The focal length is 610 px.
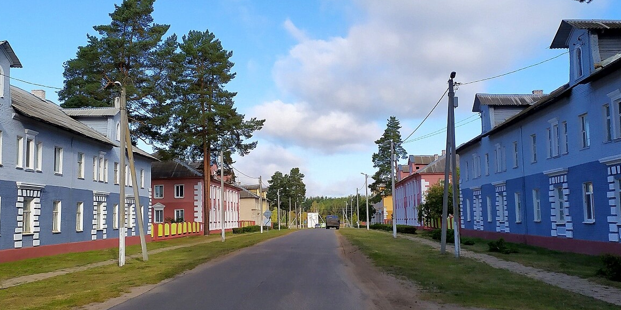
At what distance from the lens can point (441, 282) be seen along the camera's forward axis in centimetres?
1650

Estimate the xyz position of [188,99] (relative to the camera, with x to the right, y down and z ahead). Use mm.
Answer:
(-10573, -4833, 52281)

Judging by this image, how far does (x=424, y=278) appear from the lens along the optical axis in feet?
57.8

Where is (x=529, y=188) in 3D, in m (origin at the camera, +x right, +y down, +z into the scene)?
(11.51, 1.75, 32.64)

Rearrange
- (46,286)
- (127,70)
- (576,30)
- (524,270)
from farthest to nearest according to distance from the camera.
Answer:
(127,70) → (576,30) → (524,270) → (46,286)

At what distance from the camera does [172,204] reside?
210ft

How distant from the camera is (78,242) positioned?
3296 cm

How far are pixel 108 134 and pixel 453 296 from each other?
30578 millimetres

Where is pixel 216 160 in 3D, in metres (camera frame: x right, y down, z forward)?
(-8.70, 0.51, 56.29)

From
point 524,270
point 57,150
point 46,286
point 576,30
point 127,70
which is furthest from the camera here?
point 127,70

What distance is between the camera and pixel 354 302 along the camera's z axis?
42.0ft

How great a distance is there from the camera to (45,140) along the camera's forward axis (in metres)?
29.7

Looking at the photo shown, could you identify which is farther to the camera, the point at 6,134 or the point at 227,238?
the point at 227,238

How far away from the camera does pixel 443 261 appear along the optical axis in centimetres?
2336

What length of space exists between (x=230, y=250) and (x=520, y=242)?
15.9m

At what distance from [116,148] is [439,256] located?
77.5ft

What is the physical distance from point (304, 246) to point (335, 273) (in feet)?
54.6

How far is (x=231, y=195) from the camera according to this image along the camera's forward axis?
7966cm

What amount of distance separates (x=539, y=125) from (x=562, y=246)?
6.39 metres

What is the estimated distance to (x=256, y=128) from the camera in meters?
55.9

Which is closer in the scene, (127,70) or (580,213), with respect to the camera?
(580,213)

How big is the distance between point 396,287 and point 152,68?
1496 inches

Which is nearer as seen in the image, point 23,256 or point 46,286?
point 46,286
